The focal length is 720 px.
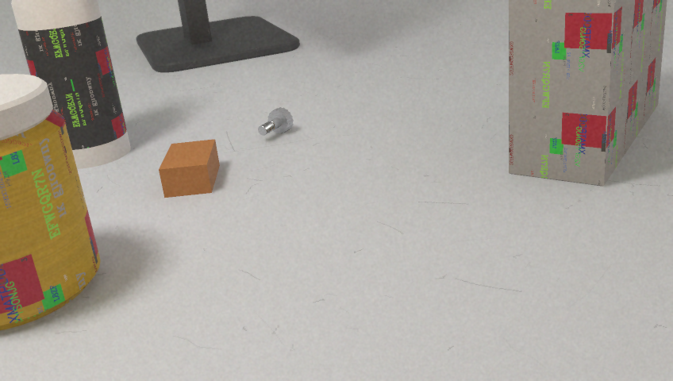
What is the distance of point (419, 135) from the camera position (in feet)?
1.735

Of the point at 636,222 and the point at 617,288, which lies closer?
the point at 617,288

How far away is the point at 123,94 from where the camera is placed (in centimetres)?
71.7

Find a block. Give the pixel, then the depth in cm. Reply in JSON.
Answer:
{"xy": [190, 168], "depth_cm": 46.0}

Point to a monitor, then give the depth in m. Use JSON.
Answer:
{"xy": [213, 47], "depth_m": 0.836}

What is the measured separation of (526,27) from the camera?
1.336ft

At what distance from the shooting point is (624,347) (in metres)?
0.285

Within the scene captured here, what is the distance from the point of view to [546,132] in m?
0.425

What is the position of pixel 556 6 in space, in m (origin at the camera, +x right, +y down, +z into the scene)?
(0.120, -0.100, 0.394)

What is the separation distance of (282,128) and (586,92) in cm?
23.8

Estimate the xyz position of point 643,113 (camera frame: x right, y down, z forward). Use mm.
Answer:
(208, -52, 492)

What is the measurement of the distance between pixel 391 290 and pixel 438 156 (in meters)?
0.169

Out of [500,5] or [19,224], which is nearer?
[19,224]

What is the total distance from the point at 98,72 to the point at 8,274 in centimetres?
22.8

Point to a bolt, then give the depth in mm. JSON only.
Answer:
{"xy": [277, 122], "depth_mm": 552}

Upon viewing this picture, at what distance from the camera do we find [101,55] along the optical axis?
518 mm

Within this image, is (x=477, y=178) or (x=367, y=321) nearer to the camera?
(x=367, y=321)

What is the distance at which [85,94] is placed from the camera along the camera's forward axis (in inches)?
20.26

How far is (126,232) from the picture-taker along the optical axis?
425mm

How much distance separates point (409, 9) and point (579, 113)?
2.024ft
